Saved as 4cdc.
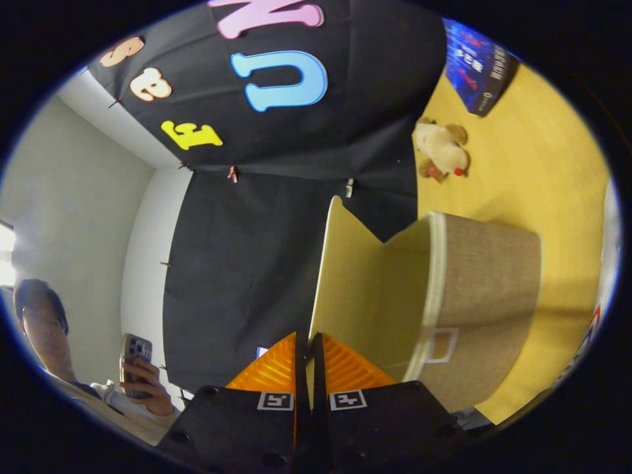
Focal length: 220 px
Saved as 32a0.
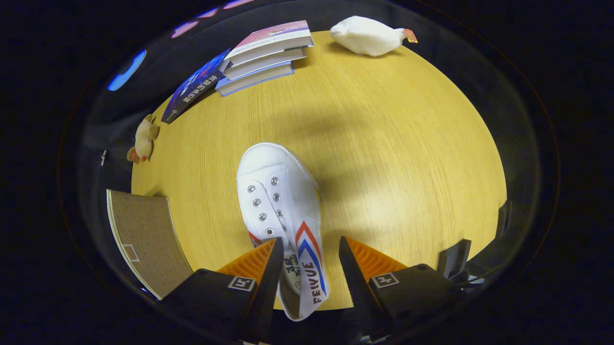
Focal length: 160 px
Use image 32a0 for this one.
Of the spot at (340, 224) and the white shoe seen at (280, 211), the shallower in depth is the white shoe seen at (280, 211).
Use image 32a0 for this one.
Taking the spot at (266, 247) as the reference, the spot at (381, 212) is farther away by 49 mm.
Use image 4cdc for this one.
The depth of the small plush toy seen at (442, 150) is 372 mm.
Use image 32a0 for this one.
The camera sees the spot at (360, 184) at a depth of 184 mm.
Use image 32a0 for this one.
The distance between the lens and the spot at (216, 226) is 210 mm.
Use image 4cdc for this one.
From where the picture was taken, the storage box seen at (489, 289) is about 147 mm away.
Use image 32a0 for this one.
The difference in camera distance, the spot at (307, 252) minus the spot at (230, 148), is -93 mm.
